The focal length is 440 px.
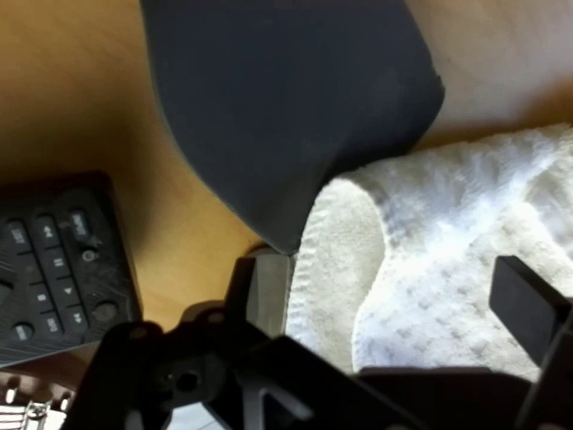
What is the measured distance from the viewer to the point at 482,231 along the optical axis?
0.638 ft

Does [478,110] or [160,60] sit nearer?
[160,60]

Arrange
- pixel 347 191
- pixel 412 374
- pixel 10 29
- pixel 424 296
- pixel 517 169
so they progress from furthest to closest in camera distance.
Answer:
pixel 424 296
pixel 517 169
pixel 347 191
pixel 10 29
pixel 412 374

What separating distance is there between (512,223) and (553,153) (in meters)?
0.037

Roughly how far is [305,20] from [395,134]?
0.221 feet

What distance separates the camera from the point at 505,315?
0.491ft

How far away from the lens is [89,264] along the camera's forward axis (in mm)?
135

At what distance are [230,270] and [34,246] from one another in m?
0.075

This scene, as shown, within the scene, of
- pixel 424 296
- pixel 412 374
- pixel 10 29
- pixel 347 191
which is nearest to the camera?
pixel 412 374

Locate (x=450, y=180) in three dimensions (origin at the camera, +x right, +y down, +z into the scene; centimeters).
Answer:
(6.1, -1.3, 16.1)

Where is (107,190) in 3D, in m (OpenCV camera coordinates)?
(-0.053, -0.007, 0.131)

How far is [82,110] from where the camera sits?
0.140m

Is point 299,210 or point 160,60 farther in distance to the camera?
point 299,210

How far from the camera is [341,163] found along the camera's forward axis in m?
0.166

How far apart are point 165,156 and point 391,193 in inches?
3.14

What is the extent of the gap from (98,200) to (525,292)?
0.437 feet

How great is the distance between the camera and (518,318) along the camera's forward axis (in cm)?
14.0

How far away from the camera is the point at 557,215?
19.8 cm

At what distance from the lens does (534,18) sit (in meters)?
0.179

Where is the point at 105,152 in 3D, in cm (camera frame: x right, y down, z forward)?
(-6.0, -2.1, 14.8)

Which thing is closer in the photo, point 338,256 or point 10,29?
point 10,29

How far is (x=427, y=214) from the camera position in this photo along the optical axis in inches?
6.05

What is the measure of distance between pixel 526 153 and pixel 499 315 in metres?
0.071
